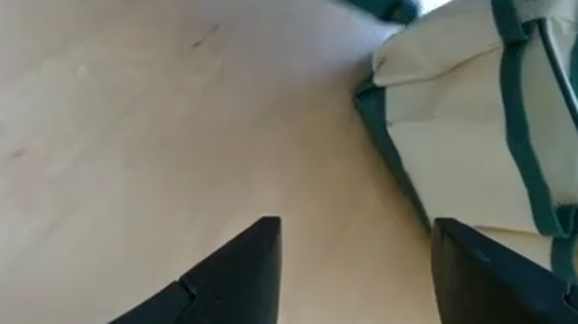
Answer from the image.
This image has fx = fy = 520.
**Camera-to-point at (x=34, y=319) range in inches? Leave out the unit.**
6.5

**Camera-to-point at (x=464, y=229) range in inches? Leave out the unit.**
3.8

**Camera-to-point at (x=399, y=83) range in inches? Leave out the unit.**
10.7

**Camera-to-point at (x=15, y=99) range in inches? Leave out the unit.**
7.1

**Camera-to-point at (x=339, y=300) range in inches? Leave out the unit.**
9.8

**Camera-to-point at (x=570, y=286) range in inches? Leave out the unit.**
2.9

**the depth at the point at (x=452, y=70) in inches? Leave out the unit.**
9.7

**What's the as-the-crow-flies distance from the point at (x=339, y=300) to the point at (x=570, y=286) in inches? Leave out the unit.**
7.2

